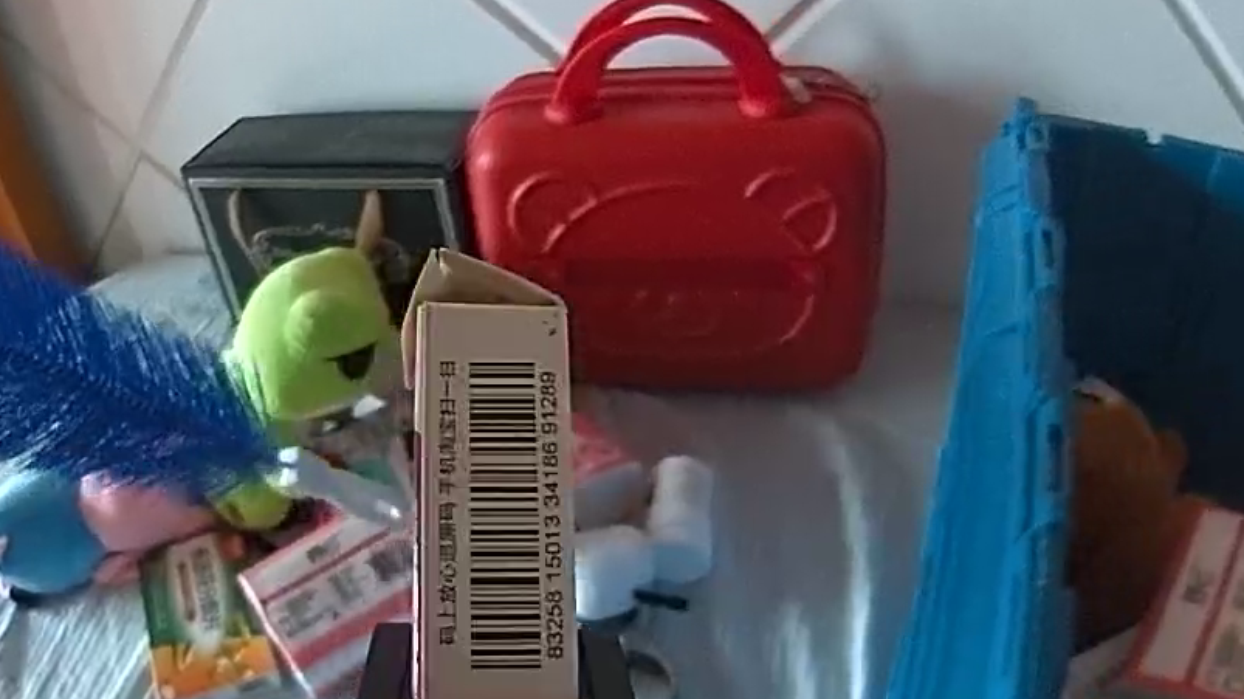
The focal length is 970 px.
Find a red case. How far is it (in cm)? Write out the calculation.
Pixel: (679, 262)
Edges: (455, 184), (886, 193)
Apparent size = sqrt((886 - 455)^2 + (193 - 184)^2) = 431 px
Physical size: about 30.5 cm
Distance from the camera = focal length * physical size / apparent size = 970 * 30.5 / 431 = 68.6 cm
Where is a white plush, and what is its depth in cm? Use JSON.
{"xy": [640, 541], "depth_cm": 58.5}
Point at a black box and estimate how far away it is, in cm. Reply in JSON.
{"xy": [330, 192], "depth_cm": 77.3}
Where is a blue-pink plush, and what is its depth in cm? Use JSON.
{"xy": [67, 533], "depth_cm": 65.4}
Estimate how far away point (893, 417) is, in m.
0.706
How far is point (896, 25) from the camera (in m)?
0.669
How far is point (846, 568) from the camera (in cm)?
60.4
